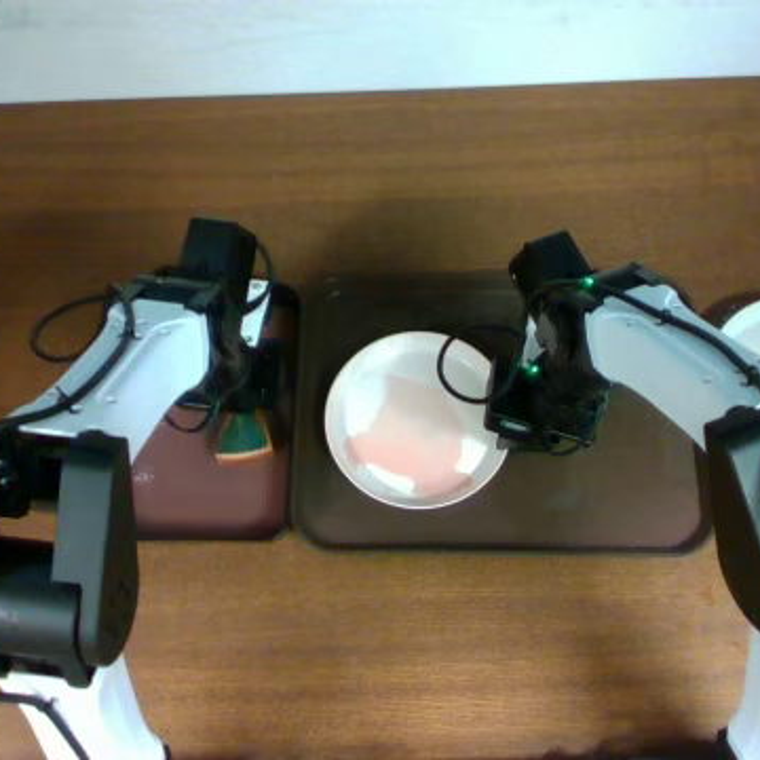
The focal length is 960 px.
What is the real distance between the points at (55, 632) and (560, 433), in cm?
48.0
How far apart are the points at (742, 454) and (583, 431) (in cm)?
35.5
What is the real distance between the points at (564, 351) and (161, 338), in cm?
29.2
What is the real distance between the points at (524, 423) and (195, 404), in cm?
28.9
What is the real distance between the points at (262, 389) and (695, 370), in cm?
40.8
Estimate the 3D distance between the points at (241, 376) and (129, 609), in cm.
31.2
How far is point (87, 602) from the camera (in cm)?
48.6
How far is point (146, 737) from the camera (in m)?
0.664
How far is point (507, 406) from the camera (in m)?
0.840
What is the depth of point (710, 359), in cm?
57.6
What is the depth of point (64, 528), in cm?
48.5
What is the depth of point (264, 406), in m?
0.847
